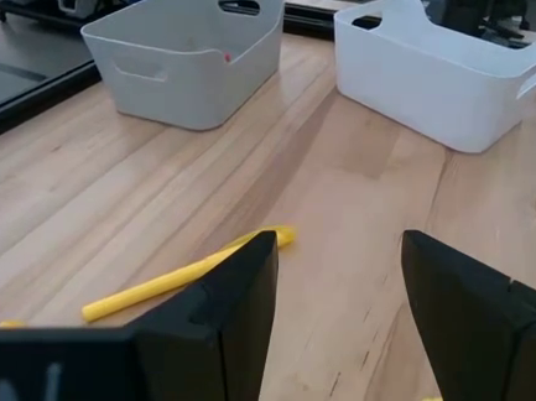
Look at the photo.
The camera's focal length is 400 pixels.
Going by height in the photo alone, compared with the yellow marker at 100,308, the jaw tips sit higher.
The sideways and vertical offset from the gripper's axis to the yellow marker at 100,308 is 13.1 cm left and 9.4 cm down.
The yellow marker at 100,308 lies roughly 18.7 cm from the fingertips.
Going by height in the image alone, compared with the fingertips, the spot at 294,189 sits higher.
